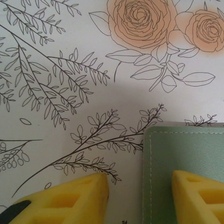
Is the separation between the card holder at pixel (x=195, y=154) and the tool tip below 2.2 inches? Yes or no?
Answer:
Yes.
